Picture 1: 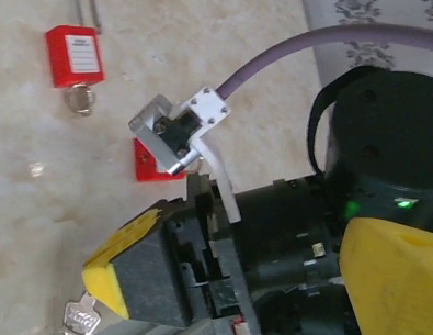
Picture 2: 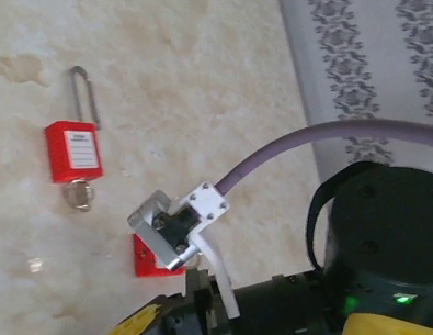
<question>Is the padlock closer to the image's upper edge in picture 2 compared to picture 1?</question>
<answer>No.</answer>
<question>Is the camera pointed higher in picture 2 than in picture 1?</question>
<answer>Yes.</answer>
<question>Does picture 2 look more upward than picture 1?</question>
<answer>Yes.</answer>
